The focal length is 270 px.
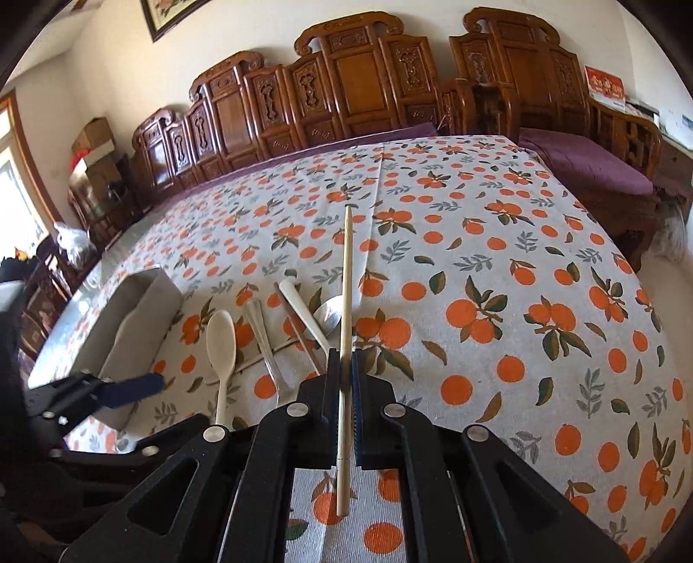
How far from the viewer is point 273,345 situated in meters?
0.22

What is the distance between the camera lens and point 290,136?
115.0 centimetres

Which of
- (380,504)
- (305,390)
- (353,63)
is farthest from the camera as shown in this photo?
(353,63)

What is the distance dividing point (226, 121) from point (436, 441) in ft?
5.32

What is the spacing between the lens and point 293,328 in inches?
8.93

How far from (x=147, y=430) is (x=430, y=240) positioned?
34.7 cm

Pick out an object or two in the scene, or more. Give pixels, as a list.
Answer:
- pale chopstick [345,303]

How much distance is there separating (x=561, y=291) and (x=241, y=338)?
29.3 cm

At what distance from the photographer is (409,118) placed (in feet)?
3.25

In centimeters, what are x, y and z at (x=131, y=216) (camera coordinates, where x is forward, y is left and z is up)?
(144.1, 158.2, 55.9)

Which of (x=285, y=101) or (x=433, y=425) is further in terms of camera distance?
(x=285, y=101)

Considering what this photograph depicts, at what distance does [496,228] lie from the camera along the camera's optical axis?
0.25m

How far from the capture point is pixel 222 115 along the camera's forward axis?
3.722ft

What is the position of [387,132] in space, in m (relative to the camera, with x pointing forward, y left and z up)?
(1.016, -0.188, 0.706)

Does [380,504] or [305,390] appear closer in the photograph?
[305,390]

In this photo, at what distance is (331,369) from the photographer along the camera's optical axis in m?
0.10

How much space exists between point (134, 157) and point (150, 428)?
218.6cm

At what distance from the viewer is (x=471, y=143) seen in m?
0.45
